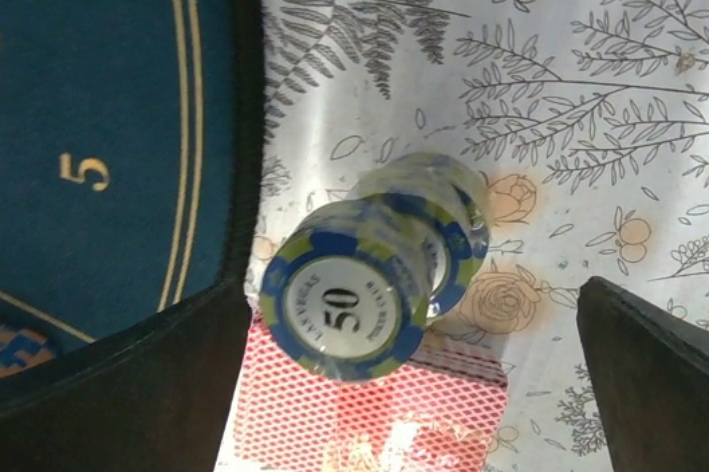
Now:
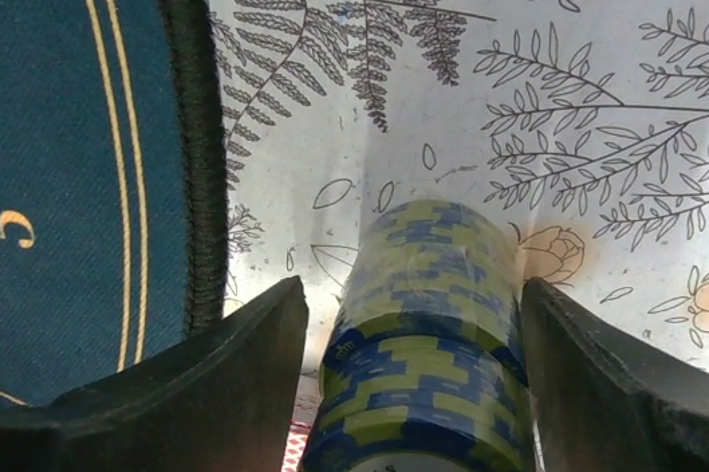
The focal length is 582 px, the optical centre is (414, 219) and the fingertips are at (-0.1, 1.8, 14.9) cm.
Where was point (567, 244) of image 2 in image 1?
[523, 189]
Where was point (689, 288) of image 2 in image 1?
[615, 225]
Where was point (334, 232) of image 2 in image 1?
[345, 179]
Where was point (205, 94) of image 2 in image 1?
[255, 66]
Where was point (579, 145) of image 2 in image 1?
[530, 110]
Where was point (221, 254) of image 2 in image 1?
[256, 196]
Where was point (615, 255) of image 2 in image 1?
[559, 198]
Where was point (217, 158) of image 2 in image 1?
[259, 117]
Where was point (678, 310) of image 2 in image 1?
[608, 243]
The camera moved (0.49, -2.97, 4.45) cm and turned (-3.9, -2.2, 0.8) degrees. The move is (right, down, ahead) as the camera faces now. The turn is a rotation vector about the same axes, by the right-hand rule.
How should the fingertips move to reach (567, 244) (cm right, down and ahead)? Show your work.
Same point in image 1: (523, 189)
Lens distortion: small
Without the rotation = (523, 189) rotated by (3.9, 2.2, -0.8) degrees = (546, 147)
Disparity in y = 147 - 244 = -97 px
Pixels from centre = 147 - 219 = -72 px
Depth = (focal length * move down - pixels from centre * move ahead) / disparity = (582 * (-2.97) - (-72) * 4.45) / (-97) = (-1728.54 - (-320.4)) / (-97) = -1408.14 / (-97) = 14.5 cm
Right of the camera = (x - centre x) * depth / focal length = (567 - 414) * 14.5 / 582 = 3.8 cm
Down from the camera = (y - centre y) * depth / focal length = (244 - 219) * 14.5 / 582 = 0.6 cm
From the fingertips = (right, down, depth) - fingertips = (3.8, 0.6, 14.5) - (-0.1, 1.8, 14.9) = (3.9, -1.2, -0.4) cm
Between the fingers? maybe
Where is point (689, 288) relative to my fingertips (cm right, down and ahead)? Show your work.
Same point in image 1: (615, 225)
Lens distortion: small
Without the rotation = (615, 225) rotated by (3.9, 2.2, -0.8) degrees = (641, 182)
Disparity in y = 182 - 288 = -106 px
Pixels from centre = 182 - 219 = -37 px
Depth = (focal length * move down - pixels from centre * move ahead) / disparity = (582 * (-2.97) - (-37) * 4.45) / (-106) = (-1728.54 - (-164.65)) / (-106) = -1563.89 / (-106) = 14.8 cm
Right of the camera = (x - centre x) * depth / focal length = (689 - 414) * 14.8 / 582 = 7.0 cm
Down from the camera = (y - centre y) * depth / focal length = (288 - 219) * 14.8 / 582 = 1.8 cm
From the fingertips = (right, down, depth) - fingertips = (7.0, 1.8, 14.8) - (-0.1, 1.8, 14.9) = (7.1, 0.0, -0.1) cm
Between the fingers? no
